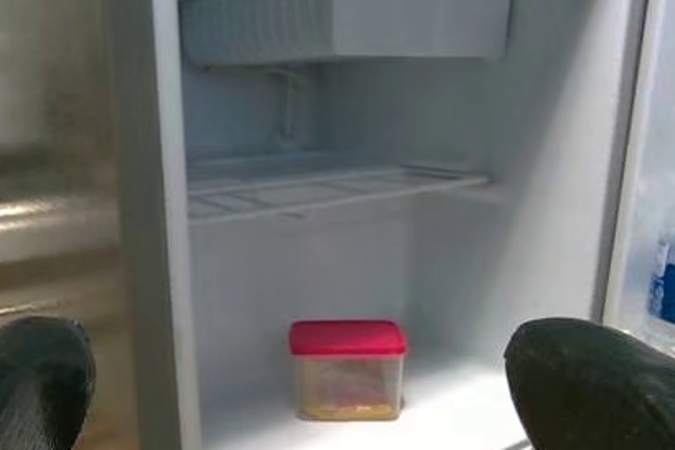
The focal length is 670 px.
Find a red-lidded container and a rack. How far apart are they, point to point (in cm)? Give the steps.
Red-lidded container: at (350, 360), depth ≈ 52.5 cm
Rack: at (302, 182), depth ≈ 57.6 cm
Gap in the image plane ≈ 15.1 cm
Depth gap = 57.6 - 52.5 = 5.1 cm
Distance = √(gap in the image plane² + depth gap²) = √(15.1² + 5.1²) = 15.9 cm
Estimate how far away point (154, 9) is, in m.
0.286
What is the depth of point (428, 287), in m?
0.653
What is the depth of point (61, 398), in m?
0.086
